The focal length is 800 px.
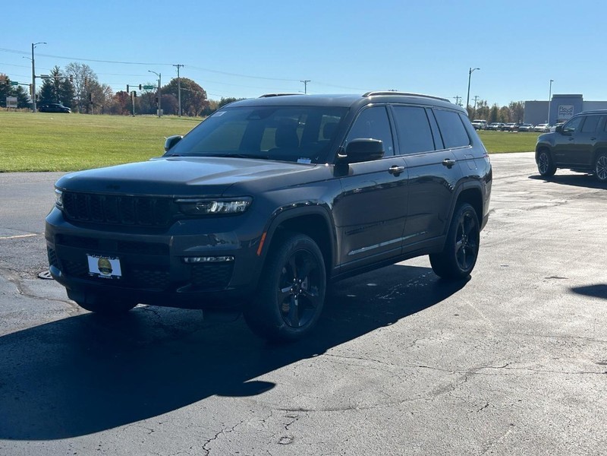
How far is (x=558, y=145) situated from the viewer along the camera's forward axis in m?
23.9

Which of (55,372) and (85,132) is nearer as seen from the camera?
(55,372)

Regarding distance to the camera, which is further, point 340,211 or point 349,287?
point 349,287

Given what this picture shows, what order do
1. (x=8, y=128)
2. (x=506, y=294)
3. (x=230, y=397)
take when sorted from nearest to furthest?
(x=230, y=397) < (x=506, y=294) < (x=8, y=128)

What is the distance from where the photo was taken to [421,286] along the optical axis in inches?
324

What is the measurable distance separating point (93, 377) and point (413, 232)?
3.45m

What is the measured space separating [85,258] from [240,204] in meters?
1.17

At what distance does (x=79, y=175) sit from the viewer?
5.84 meters

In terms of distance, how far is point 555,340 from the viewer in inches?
245

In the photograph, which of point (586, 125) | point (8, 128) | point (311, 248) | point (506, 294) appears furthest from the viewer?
point (8, 128)

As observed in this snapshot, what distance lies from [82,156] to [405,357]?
2554 centimetres

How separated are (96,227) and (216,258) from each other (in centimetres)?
93

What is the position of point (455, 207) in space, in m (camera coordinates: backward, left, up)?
(-8.28, -1.58, 0.22)

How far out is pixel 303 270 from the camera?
236 inches

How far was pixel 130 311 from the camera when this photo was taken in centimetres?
686

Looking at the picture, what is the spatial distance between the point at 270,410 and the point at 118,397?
0.93m

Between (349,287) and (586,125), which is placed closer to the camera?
(349,287)

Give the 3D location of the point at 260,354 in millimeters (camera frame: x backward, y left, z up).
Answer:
(-5691, 307, -903)

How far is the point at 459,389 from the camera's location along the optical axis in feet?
16.5

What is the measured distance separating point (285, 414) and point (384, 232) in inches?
108

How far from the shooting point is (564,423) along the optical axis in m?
4.48

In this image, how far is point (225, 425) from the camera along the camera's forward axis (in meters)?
4.34

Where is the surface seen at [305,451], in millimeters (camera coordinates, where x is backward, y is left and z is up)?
(-4016, -10, -1127)
